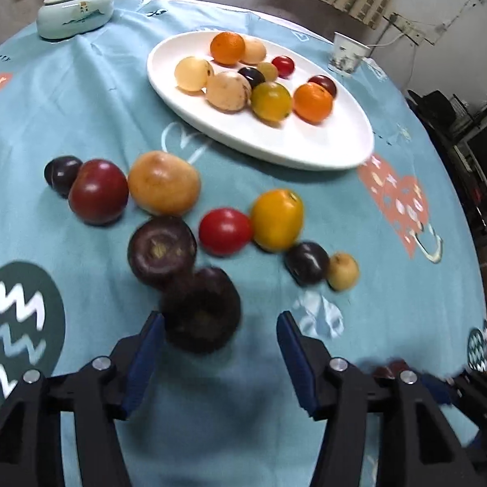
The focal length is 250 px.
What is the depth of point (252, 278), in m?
0.161
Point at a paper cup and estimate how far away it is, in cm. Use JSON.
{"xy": [341, 58], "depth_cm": 31.5}
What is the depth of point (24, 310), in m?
0.113
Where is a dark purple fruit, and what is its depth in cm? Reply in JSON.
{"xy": [162, 249], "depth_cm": 13.5}
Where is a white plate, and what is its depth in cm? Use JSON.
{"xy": [341, 142], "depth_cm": 23.0}
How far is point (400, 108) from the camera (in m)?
0.358
